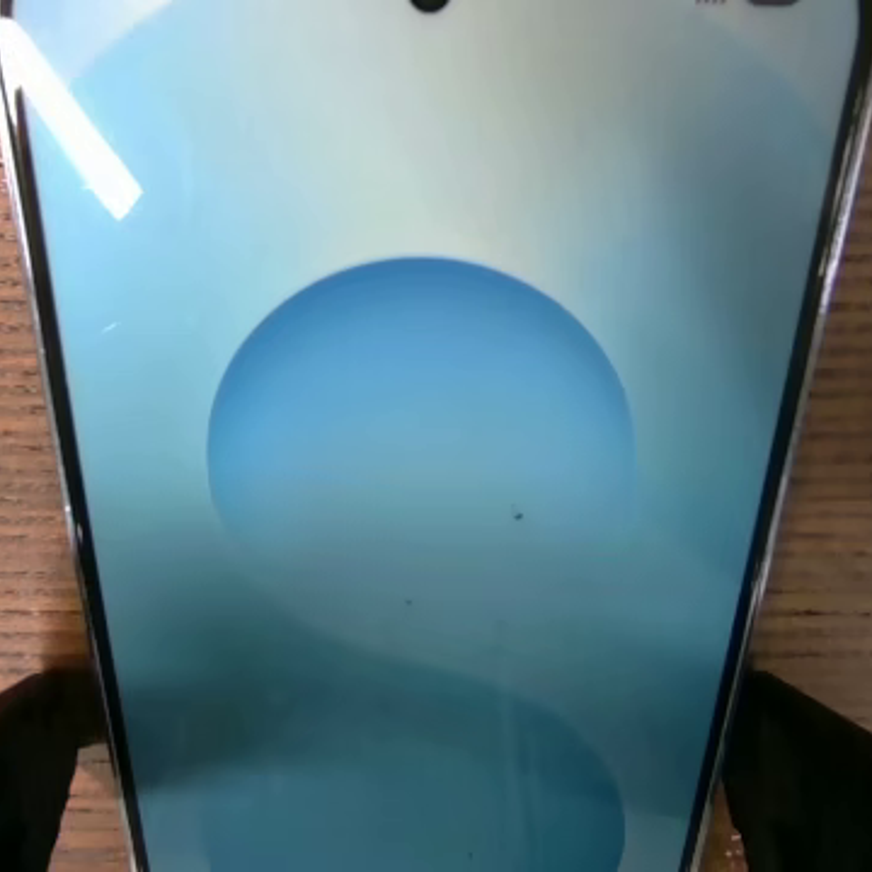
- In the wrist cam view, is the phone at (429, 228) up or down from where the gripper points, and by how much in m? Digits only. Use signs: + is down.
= -0.058
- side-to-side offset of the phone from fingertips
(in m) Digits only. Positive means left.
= -0.003
